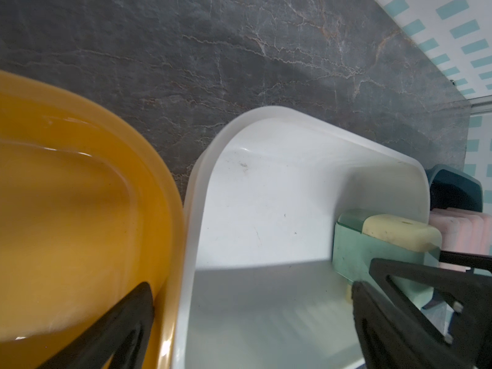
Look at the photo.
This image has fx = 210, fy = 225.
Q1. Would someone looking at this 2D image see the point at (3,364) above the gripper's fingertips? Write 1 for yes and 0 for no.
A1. 0

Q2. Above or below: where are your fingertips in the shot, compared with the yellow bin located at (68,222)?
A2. below

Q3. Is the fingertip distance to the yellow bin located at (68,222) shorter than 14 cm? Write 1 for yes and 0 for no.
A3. 1

